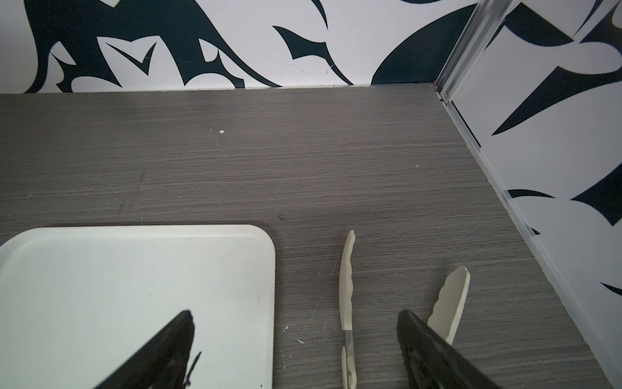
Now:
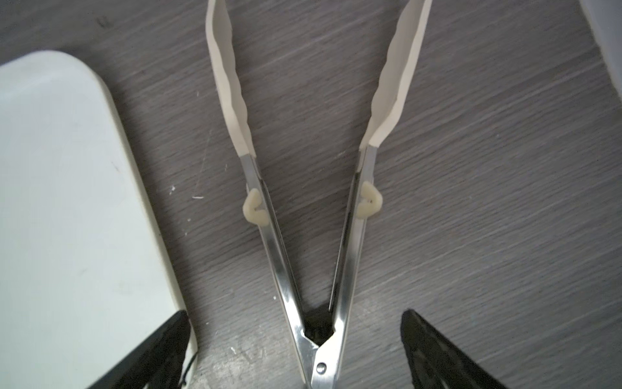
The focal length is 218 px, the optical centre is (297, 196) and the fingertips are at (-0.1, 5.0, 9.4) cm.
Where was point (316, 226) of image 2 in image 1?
out of view
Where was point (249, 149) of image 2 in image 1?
[351, 327]
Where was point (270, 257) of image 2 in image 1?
out of view
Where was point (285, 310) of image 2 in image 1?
out of view
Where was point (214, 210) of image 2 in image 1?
[309, 356]
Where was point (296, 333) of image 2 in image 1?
out of view
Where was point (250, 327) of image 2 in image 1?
out of view
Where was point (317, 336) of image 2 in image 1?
out of view
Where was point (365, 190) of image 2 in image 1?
out of view
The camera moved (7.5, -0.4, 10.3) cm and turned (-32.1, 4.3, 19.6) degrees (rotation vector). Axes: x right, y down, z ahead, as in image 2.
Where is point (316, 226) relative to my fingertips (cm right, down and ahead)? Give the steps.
Same point in image 1: out of view, so can't triangulate
Depth ≈ 14.5 cm
Right of the camera = (x − centre x) × depth / focal length = (316 − 297) × 14.5 / 218 = 1.3 cm
Down from the camera = (y − centre y) × depth / focal length = (226 − 196) × 14.5 / 218 = 2.0 cm
From the fingertips = (right, down, depth) − fingertips = (1.3, 2.0, 14.5) − (-0.1, 5.0, 9.4) = (1.4, -3.0, 5.1) cm
Between the fingers? no
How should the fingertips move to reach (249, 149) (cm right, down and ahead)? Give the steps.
Same point in image 1: (351, 327)
Lens distortion: small
Without the rotation = (351, 327) rotated by (32.1, -4.3, -19.6) degrees = (344, 174)
Parallax in x = 344 − 249 = 95 px
Pixels from centre = 344 − 297 = 47 px
Depth = (focal length × move right − pixels from centre × move ahead) / parallax = (218 × 7.5 − 47 × 10.3) / 95 = (1635 − 484.1) / 95 = 1150.9 / 95 = 12.1 cm
Right of the camera ≈ -2.7 cm
Down from the camera ≈ -2.4 cm
From the fingertips = (right, down, depth) − fingertips = (-2.7, -2.4, 12.1) − (-0.1, 5.0, 9.4) = (-2.6, -7.4, 2.7) cm
Between the fingers? no
